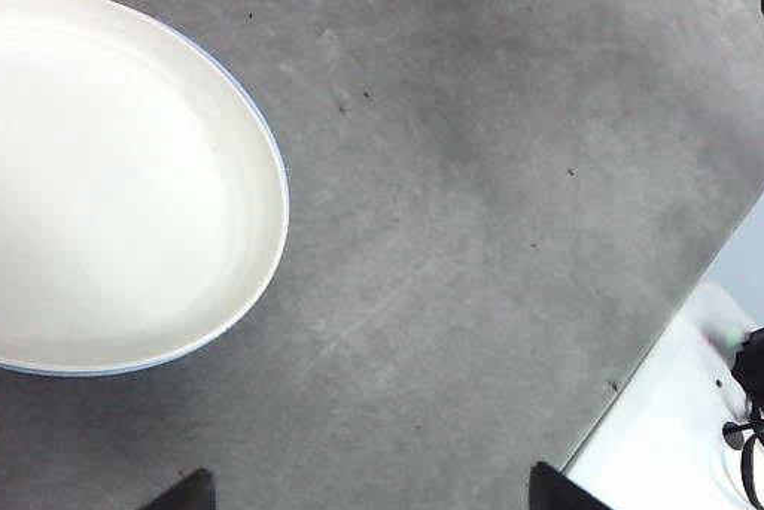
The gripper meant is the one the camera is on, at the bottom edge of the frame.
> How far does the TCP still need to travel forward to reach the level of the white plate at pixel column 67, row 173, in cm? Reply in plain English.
The axial distance from the jaws to the white plate at pixel column 67, row 173 is 20.7 cm.
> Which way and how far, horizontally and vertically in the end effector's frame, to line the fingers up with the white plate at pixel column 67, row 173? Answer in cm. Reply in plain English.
Aligning the claw with the white plate at pixel column 67, row 173 in the gripper's frame takes 14.0 cm to the left and 2.7 cm up.
